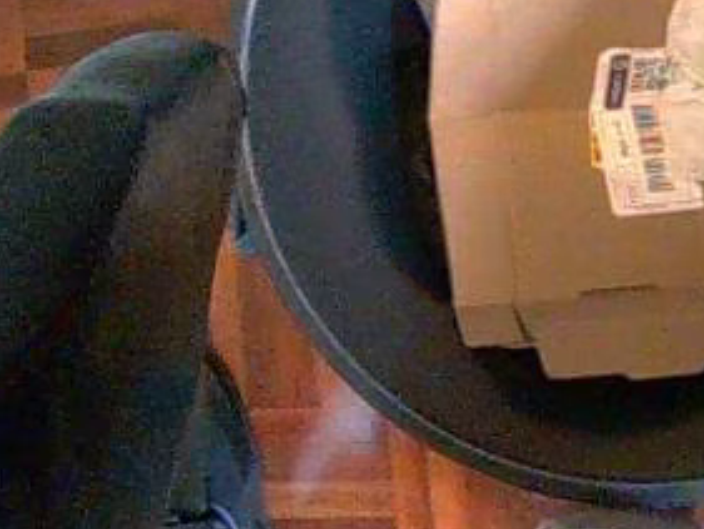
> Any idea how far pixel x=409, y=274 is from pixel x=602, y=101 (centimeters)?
Approximately 13.4 centimeters.
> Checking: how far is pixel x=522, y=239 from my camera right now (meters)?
Approximately 0.483 meters.
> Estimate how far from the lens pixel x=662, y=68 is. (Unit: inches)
Approximately 18.7 inches.
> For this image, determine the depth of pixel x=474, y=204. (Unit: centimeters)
Approximately 48.8 centimeters.
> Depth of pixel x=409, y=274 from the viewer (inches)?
Approximately 18.3 inches.
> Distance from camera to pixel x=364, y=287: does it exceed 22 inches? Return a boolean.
False
